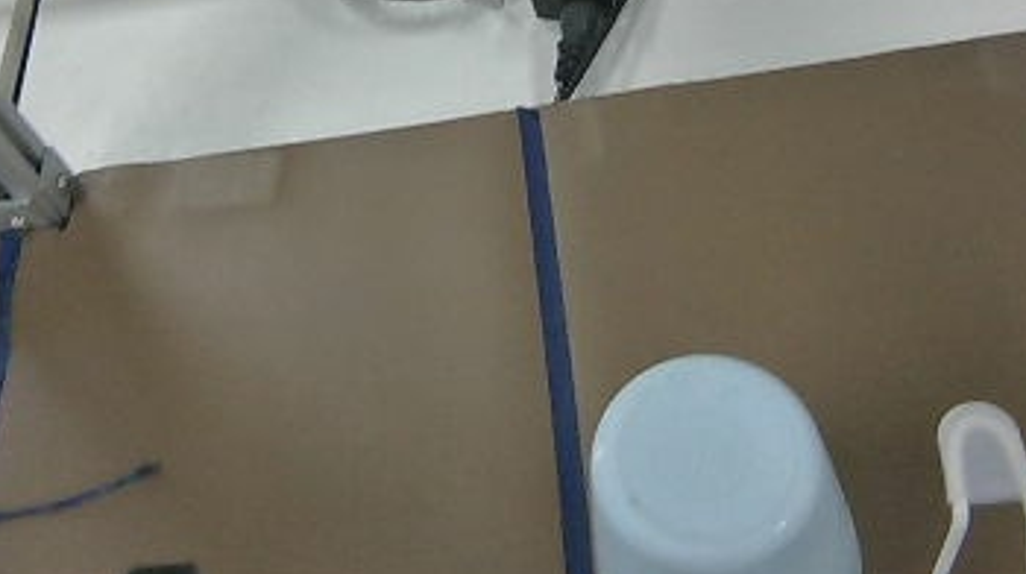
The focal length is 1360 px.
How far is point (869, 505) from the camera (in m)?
0.480
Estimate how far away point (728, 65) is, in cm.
69.5
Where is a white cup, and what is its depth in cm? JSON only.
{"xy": [728, 560], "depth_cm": 32.2}
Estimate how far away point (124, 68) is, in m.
0.772
